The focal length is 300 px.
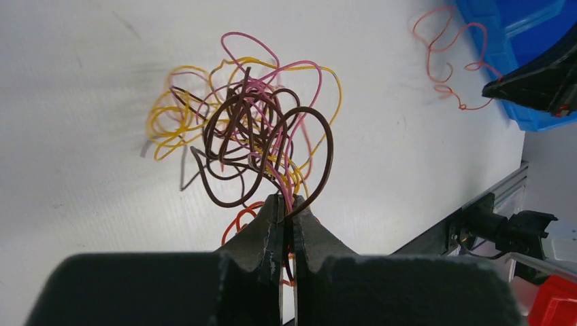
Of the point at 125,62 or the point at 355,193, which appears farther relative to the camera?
the point at 355,193

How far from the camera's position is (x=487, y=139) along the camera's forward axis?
25.38 inches

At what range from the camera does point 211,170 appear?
1.024 ft

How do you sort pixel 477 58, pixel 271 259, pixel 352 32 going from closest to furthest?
pixel 271 259 < pixel 352 32 < pixel 477 58

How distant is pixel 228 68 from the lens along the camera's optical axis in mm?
301

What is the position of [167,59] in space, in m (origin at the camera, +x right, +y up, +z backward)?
(-0.113, 0.096, -0.269)

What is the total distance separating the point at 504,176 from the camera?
29.23 inches

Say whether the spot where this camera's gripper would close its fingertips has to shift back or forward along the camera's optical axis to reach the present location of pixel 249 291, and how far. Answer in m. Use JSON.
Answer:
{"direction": "back", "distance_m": 0.105}

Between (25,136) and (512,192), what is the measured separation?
99.3 centimetres

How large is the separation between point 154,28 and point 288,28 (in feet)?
0.46

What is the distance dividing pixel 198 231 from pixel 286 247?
0.25 m

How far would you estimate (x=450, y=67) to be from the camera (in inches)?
19.90

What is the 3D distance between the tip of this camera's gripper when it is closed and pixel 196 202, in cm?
19.3

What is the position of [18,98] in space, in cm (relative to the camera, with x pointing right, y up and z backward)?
(-20.5, 5.0, -22.1)

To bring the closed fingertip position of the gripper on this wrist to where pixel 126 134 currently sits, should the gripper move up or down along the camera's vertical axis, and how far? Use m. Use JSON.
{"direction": "up", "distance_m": 0.045}

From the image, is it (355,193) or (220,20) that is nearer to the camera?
(220,20)

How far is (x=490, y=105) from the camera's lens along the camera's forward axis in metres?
0.62

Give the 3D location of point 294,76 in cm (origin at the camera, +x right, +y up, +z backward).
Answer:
(0.5, 10.3, -34.5)

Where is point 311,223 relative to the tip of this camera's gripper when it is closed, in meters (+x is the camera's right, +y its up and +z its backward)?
(0.009, -0.002, 0.047)

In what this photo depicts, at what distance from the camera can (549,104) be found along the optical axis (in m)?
0.38

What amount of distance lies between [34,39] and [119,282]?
0.908 feet

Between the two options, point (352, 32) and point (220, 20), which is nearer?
point (220, 20)

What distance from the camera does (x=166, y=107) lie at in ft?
0.91

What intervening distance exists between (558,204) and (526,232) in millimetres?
378

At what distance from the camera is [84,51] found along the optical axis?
0.772ft

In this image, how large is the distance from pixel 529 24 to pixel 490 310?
0.59 m

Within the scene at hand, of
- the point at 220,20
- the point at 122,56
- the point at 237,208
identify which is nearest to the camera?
the point at 122,56
